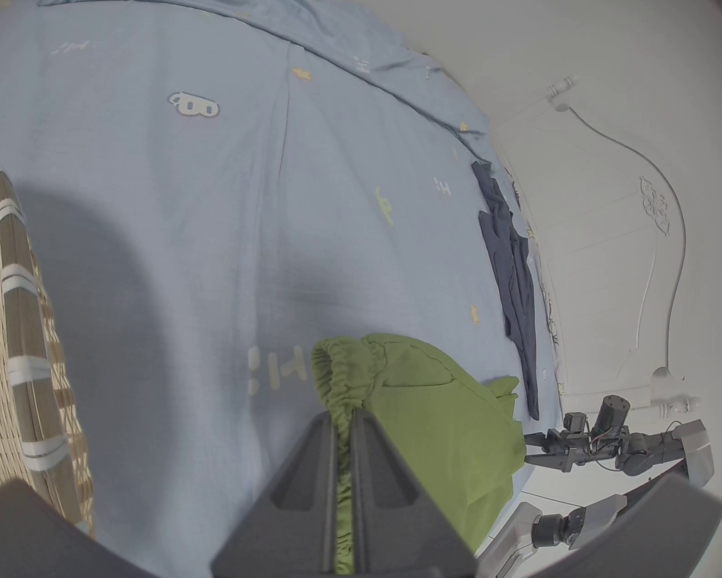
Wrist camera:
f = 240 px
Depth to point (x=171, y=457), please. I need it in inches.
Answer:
3.8 in
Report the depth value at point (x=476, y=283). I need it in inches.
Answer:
15.7 in
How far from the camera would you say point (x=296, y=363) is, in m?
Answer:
0.166 m
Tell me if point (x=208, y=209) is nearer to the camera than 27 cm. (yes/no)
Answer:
yes
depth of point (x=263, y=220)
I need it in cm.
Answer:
17.8 cm
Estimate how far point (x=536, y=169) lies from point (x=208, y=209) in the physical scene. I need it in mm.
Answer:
1236 mm
